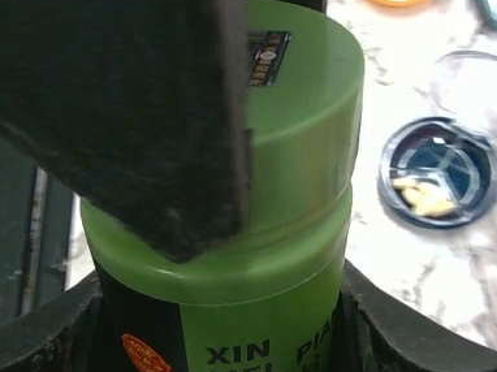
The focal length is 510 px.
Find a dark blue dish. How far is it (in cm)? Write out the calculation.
Position in the image: (432, 150)
Edges: (441, 117), (441, 228)
Size in pixels = 228 − 117 = 111 px
True size ≈ 7.3 cm
Depth = focal length × true size ÷ size in pixels = 510 × 7.3 ÷ 111 = 33.5 cm
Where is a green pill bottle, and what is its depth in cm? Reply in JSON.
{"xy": [224, 332], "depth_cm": 8.2}
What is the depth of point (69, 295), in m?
0.106
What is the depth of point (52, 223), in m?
0.375
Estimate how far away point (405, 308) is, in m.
0.098
